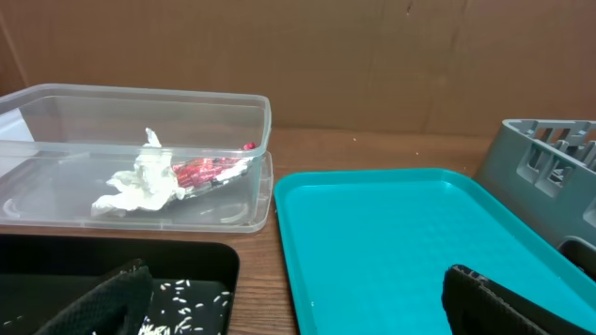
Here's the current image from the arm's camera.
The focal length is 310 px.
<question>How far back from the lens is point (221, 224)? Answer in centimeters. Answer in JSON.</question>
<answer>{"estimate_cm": 33.7}</answer>
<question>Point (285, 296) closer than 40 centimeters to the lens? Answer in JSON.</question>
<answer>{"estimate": true}</answer>
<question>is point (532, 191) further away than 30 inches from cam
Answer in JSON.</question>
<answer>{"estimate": false}</answer>
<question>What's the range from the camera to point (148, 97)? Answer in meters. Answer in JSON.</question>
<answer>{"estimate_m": 0.430}</answer>
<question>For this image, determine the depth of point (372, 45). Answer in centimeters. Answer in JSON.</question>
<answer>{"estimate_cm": 54.3}</answer>
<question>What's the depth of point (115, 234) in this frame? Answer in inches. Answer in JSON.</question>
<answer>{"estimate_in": 12.8}</answer>
